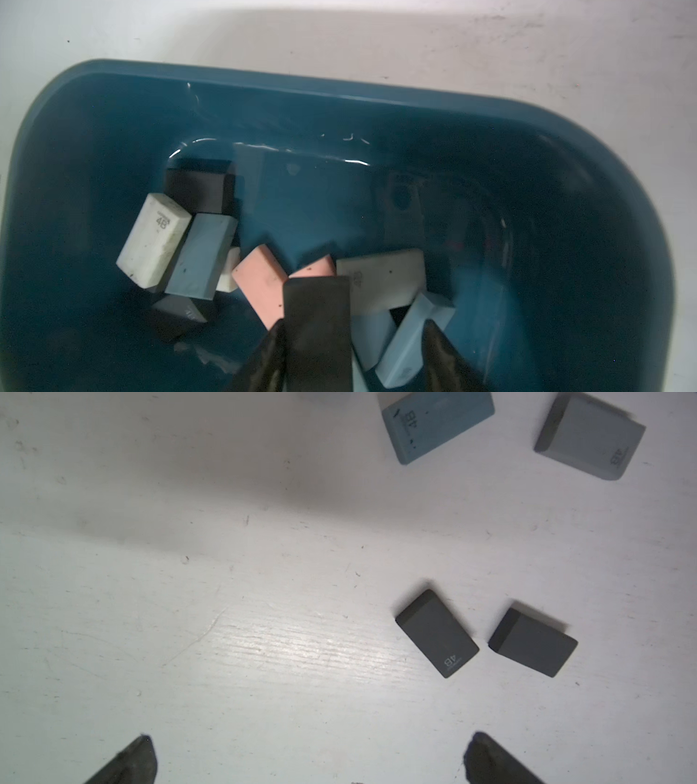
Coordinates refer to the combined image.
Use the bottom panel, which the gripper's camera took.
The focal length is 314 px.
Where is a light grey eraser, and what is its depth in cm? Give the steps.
Position in the image: (589, 431)
Opposite edges: (546, 416), (632, 454)
Size in the image = √((632 − 546)² + (454 − 416)²) = 94 px
Physical size ≈ 4.6 cm
Distance = focal length × physical size / size in the image = 314 × 4.6 / 94 = 15.4 cm
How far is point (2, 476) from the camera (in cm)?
13.6
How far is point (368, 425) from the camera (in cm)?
14.5
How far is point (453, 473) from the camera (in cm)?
15.4
